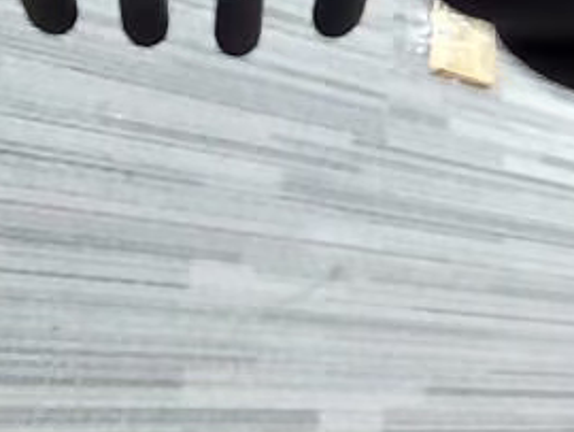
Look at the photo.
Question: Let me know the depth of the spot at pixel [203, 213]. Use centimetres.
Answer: around 65.7 cm

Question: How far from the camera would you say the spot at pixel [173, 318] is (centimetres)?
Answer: around 63.3 cm

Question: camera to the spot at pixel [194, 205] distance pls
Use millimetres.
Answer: around 652 mm

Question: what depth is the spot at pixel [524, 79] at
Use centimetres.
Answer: around 94.0 cm

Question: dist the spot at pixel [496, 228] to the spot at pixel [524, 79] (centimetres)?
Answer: around 22.3 cm

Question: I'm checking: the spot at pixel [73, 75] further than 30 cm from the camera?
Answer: yep

